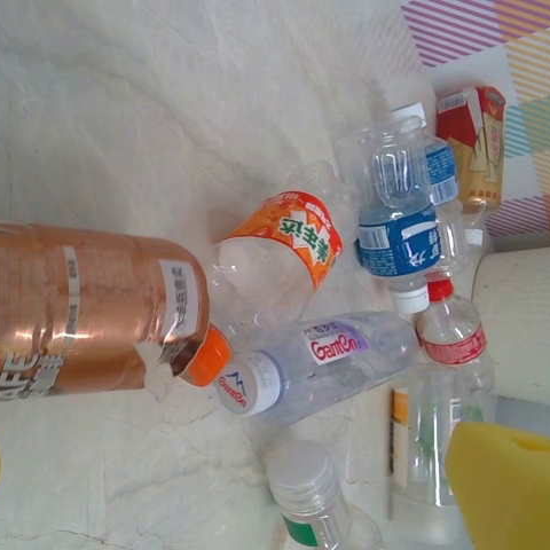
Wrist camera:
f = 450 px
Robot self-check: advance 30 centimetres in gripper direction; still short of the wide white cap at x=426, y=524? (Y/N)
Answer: N.
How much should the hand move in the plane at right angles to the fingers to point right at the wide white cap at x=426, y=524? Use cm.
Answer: 18.7 centimetres right / 30.2 centimetres down.
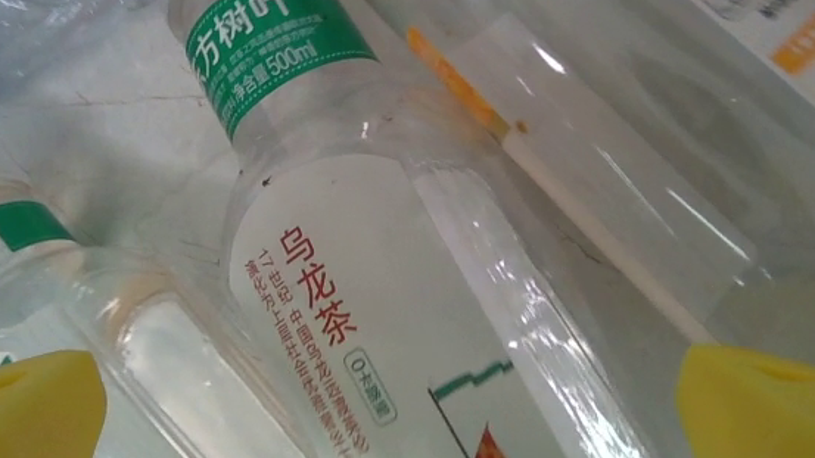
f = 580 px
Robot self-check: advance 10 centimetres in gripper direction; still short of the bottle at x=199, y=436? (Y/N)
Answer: N.
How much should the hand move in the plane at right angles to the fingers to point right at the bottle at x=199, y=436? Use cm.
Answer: 5.9 centimetres left / 8.9 centimetres down.
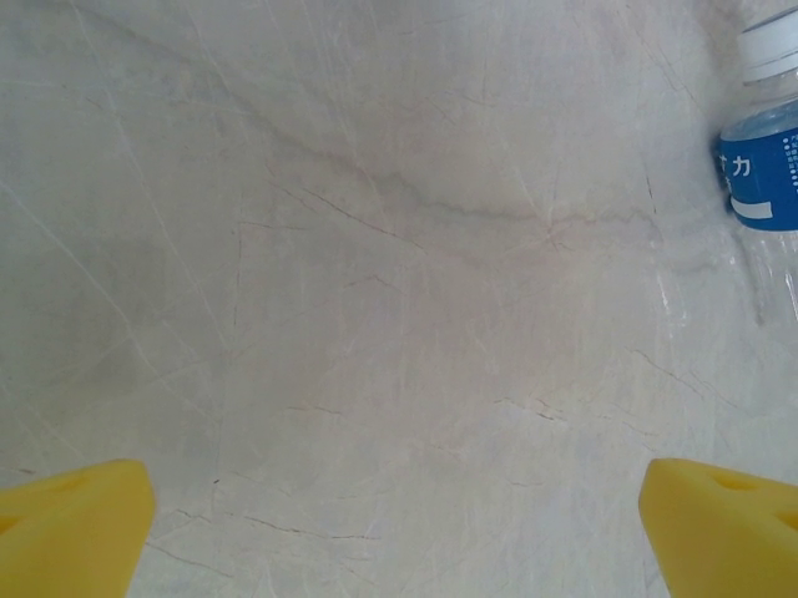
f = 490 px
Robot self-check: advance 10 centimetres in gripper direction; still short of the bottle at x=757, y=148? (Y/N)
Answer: Y.
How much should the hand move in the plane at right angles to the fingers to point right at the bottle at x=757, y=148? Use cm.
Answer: 16.8 centimetres right / 3.7 centimetres up.
